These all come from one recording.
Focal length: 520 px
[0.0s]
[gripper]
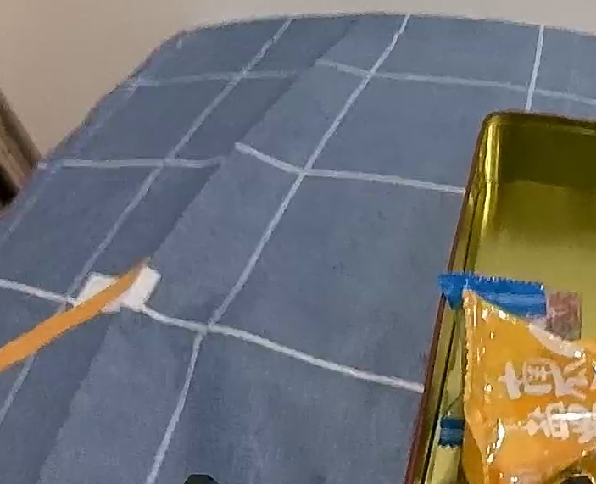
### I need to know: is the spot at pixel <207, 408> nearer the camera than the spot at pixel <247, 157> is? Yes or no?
Yes.

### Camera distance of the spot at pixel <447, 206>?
10.9 inches.

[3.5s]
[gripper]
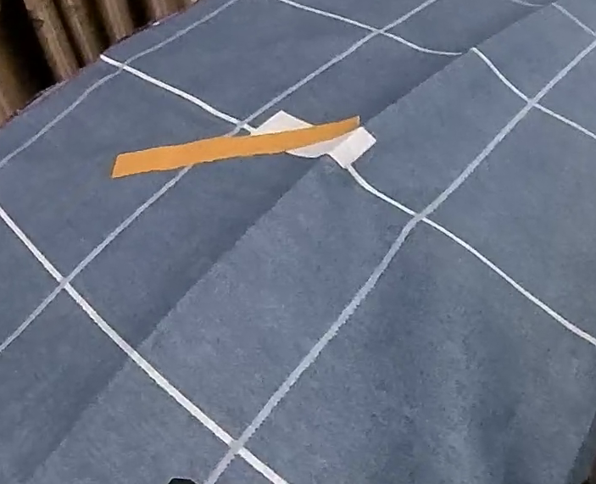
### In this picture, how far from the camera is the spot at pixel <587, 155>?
10.0 inches.

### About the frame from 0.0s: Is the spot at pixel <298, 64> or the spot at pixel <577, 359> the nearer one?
The spot at pixel <577, 359>.

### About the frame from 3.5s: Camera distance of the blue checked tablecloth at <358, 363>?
7.6 inches.

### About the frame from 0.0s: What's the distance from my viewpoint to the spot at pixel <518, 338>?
5.4 inches.

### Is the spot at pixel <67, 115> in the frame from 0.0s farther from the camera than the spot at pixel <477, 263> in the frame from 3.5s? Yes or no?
Yes.

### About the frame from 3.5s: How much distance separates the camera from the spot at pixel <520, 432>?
6.6 inches.

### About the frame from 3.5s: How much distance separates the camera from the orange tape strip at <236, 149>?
10.8 inches.

